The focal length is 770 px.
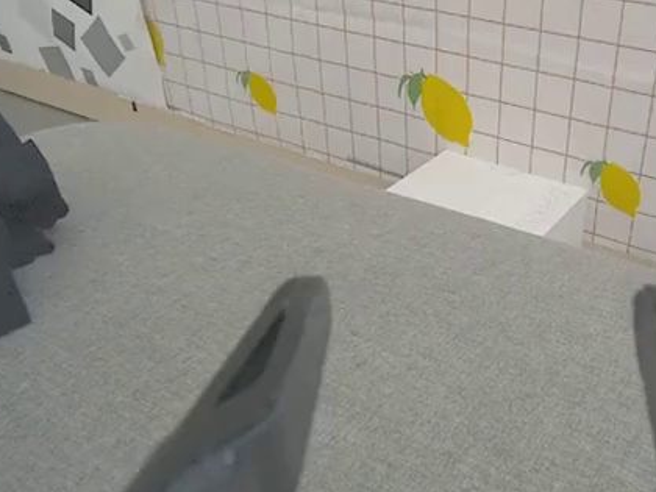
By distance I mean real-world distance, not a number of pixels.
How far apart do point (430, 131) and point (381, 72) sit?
0.106m

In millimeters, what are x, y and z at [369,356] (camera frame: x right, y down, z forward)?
(19, 50, 348)

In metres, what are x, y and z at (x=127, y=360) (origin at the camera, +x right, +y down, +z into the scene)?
(-0.087, 0.051, 0.360)

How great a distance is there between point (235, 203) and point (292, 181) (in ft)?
0.155

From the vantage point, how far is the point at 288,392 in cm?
9.6

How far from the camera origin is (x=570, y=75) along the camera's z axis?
0.885 meters

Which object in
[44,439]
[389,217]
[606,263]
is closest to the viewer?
[44,439]

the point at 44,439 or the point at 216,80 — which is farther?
the point at 216,80

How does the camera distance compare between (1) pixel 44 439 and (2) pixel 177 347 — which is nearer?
(1) pixel 44 439

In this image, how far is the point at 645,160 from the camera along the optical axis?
2.857 ft

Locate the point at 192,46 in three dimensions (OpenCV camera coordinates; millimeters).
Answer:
(-214, -324, 1285)

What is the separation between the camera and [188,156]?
1.858 ft

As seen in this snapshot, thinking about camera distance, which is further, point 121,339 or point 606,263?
point 606,263

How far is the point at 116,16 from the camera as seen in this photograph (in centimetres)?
136.5

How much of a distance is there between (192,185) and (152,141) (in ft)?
0.321

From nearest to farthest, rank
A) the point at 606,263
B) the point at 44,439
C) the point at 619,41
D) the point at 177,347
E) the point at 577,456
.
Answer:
the point at 577,456 < the point at 44,439 < the point at 177,347 < the point at 606,263 < the point at 619,41

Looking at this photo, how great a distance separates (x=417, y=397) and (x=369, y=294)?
0.081m

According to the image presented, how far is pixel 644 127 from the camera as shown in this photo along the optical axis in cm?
85.3

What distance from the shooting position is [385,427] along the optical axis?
1.017ft

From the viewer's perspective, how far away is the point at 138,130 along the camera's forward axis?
0.639 meters

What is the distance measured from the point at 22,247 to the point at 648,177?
0.707 meters

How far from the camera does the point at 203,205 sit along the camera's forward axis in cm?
49.5

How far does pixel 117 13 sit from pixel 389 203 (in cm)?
102.6
